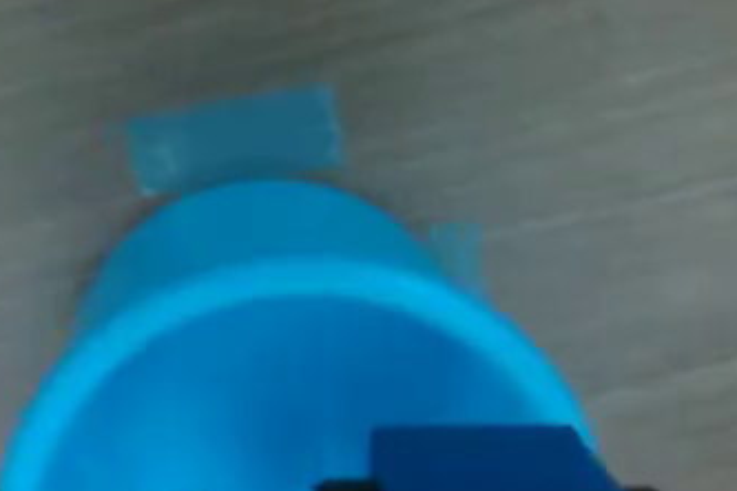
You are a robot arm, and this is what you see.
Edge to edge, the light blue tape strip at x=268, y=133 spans 17 millimetres.
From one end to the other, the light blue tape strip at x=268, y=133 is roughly 44 millimetres.
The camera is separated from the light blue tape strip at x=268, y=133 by 281 millimetres.
